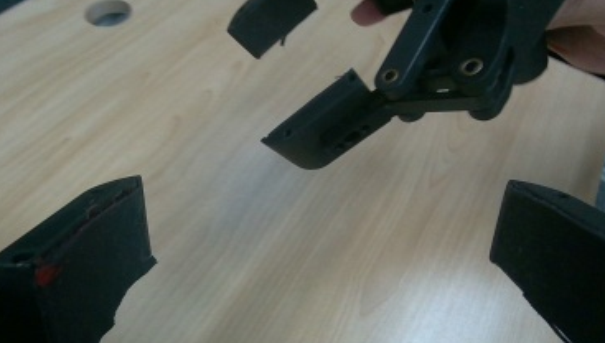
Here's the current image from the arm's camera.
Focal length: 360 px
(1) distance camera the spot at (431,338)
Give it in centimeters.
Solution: ~24.5cm.
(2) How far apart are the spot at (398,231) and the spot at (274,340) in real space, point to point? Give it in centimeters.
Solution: ~12.5cm.
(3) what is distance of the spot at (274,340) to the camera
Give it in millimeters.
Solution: ~235mm.
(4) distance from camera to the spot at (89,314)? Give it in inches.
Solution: ~2.6in.
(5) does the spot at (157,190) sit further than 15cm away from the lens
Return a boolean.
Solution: True
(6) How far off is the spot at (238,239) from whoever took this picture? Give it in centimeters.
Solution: ~27.0cm.
